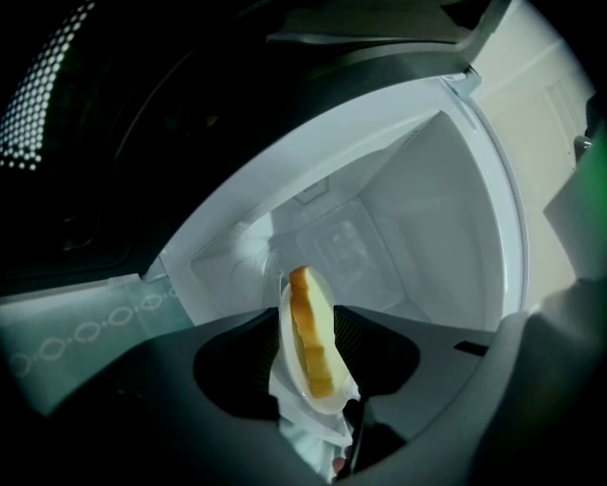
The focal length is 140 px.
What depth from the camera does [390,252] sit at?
28.8 centimetres

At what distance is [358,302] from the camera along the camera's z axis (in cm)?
31.3

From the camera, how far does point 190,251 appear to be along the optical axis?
71mm

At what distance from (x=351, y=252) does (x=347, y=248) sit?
12 mm

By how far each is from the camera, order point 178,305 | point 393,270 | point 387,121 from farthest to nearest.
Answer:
point 393,270
point 178,305
point 387,121

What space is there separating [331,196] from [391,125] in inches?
8.51

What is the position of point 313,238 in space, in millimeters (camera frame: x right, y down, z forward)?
(19, -4, 318)

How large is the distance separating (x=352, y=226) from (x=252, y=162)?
28.3cm

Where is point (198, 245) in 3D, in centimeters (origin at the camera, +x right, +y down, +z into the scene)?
(-6.1, 0.3, 7.1)

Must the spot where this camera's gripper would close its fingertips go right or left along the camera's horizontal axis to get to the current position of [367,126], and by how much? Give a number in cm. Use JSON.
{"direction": "right", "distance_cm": 1.9}

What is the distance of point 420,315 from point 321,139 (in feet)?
1.25

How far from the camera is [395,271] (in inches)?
11.68

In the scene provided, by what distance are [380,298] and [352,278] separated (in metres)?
0.09

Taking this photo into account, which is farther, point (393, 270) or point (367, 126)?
point (393, 270)

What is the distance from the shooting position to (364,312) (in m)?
0.07

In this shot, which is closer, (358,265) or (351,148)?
(351,148)

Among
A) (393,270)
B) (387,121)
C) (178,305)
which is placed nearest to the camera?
(387,121)

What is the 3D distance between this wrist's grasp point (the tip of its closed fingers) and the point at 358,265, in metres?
0.23

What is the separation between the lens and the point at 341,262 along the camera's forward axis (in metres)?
0.32

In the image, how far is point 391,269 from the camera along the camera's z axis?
29.8 cm

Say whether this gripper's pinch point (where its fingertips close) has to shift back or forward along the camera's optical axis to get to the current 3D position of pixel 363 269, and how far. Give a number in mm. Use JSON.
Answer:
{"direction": "forward", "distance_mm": 199}

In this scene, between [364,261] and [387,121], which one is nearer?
[387,121]

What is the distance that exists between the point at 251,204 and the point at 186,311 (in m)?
0.09

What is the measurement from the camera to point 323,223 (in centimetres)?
31.2

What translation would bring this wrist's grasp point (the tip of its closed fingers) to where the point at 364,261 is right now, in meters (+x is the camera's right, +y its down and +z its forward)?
(0.127, -0.005, 0.198)

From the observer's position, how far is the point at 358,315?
7.1 centimetres

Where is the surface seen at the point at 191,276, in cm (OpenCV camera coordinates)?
(-7.4, 2.4, 7.7)
